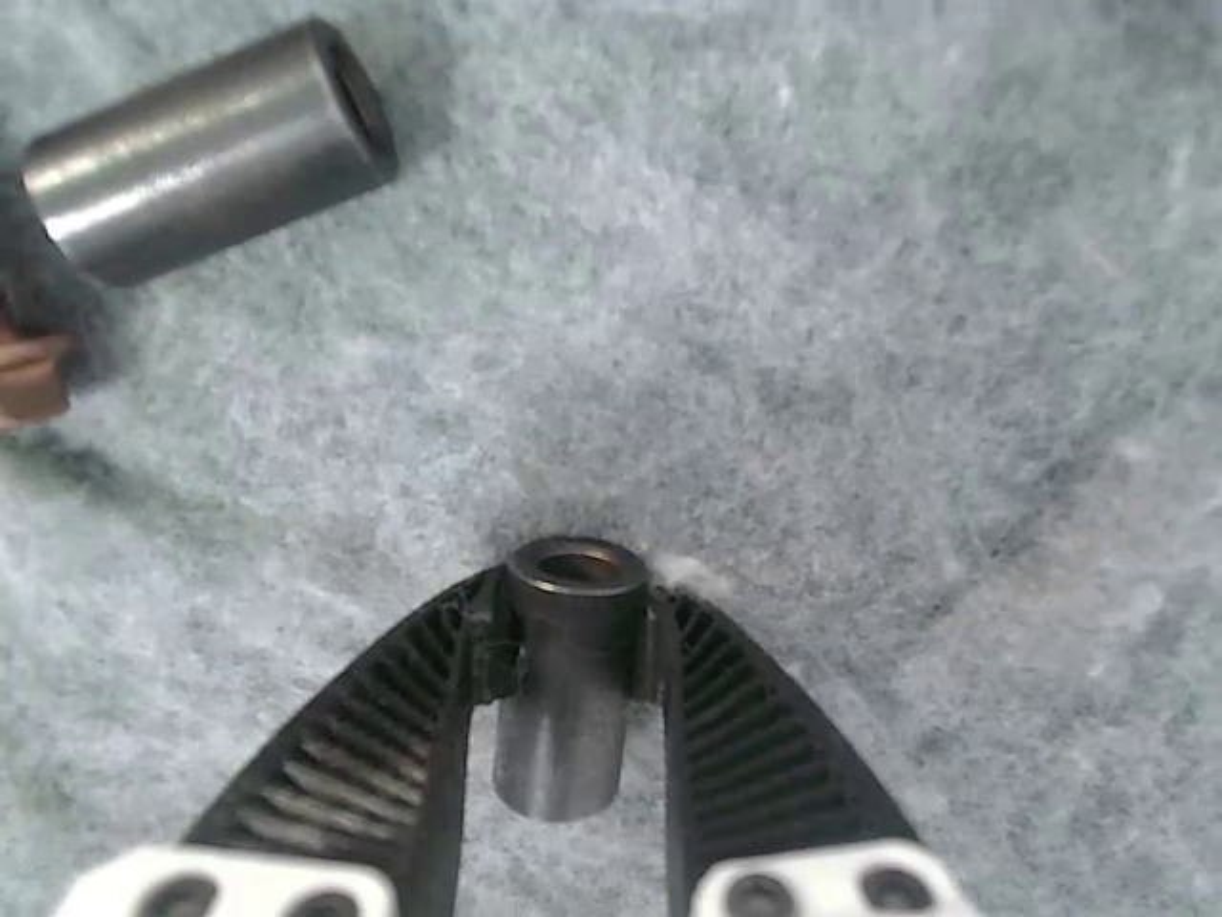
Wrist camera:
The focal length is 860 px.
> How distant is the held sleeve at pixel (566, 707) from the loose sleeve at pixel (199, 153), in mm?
~77 mm
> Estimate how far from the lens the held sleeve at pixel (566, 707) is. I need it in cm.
I'd say 11.2 cm.
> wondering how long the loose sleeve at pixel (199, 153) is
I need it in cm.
It's about 3.9 cm long.
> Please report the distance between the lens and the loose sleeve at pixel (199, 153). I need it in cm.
I'd estimate 9.0 cm.
